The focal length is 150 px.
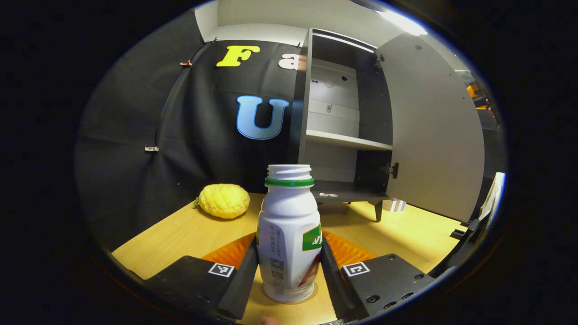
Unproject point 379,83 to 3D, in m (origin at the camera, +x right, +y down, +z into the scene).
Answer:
(0.447, -0.453, 0.497)

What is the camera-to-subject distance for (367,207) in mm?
684

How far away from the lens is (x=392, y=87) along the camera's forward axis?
402mm

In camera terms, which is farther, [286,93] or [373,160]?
[286,93]

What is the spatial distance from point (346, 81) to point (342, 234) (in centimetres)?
91.4

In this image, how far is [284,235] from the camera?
0.10 m

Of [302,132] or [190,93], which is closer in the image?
[302,132]

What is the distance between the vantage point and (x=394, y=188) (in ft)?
1.38

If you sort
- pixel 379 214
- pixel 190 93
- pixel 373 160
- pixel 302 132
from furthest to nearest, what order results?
pixel 190 93 > pixel 373 160 > pixel 379 214 > pixel 302 132

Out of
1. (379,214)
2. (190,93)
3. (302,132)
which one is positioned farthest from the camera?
(190,93)

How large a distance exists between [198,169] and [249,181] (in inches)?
13.70

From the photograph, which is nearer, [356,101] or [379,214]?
[379,214]

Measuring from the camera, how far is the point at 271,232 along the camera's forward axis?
3.91 inches

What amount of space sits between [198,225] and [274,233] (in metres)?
0.40

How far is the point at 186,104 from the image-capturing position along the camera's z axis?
695mm

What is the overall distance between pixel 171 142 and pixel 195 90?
42.1 cm

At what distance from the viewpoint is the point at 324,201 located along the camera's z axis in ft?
1.39

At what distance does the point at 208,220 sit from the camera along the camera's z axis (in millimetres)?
404

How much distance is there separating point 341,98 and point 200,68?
996 mm

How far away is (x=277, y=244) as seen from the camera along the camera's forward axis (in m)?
0.10

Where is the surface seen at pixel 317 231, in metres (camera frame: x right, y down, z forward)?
(0.024, 0.062, 0.105)

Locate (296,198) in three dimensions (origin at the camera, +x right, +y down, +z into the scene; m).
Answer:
(0.006, 0.029, 0.106)

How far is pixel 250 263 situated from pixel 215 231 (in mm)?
346
